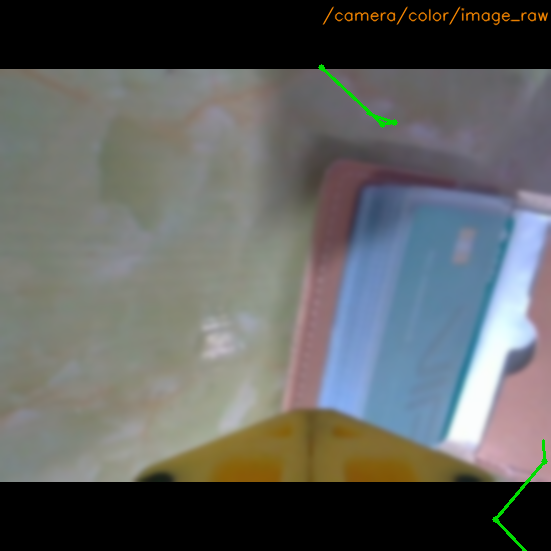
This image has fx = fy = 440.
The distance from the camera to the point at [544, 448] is 15.0 centimeters.
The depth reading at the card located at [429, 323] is 12.5 centimeters.
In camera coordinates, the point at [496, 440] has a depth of 15.6 centimeters.
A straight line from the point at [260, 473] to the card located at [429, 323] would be 7.4 centimeters long.
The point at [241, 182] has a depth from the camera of 9.4 centimeters.
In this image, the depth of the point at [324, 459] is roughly 6.8 centimeters.
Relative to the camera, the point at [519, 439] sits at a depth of 15.3 centimeters.
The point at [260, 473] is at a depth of 7.1 centimeters.
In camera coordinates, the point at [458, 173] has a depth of 14.1 centimeters.
